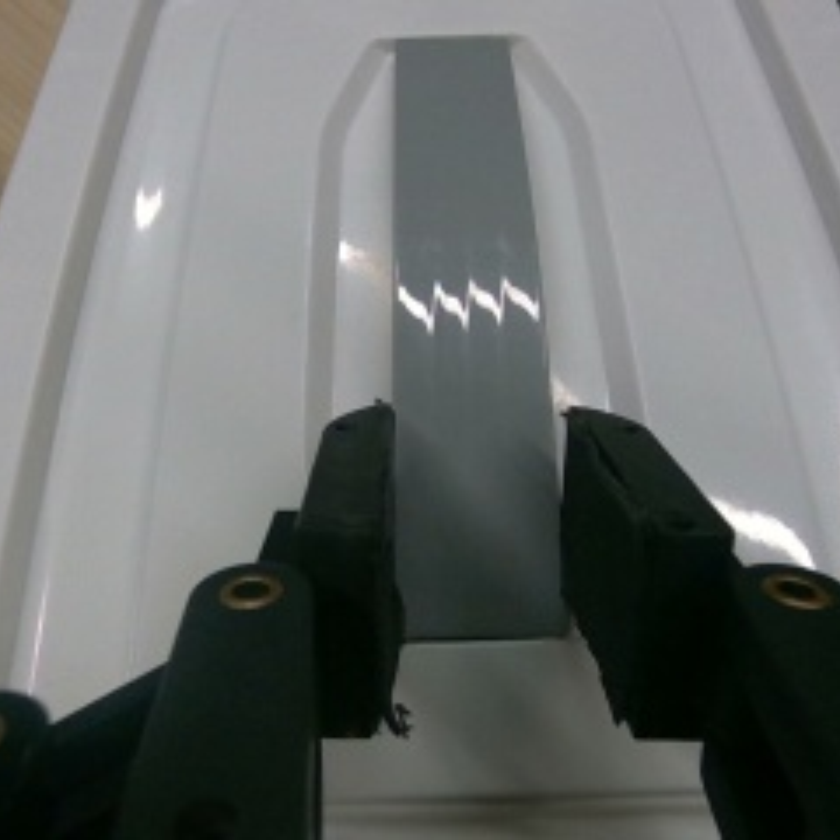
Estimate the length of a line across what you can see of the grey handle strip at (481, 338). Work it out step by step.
Real size: about 3.2 cm
Edge pixels: (393, 344), (543, 334)
Size in the image = sqrt((543 - 393)^2 + (344 - 334)^2) = 150 px
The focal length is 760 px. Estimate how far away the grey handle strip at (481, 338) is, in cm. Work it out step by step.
Distance from the camera = focal length * real size / size in the image = 760 * 3.2 / 150 = 16.2 cm
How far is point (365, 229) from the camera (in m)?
0.182
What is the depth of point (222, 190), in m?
0.186
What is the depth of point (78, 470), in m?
0.152
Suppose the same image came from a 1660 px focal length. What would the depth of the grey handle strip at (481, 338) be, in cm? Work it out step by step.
Distance from the camera = focal length * real size / size in the image = 1660 * 3.2 / 150 = 35.4 cm
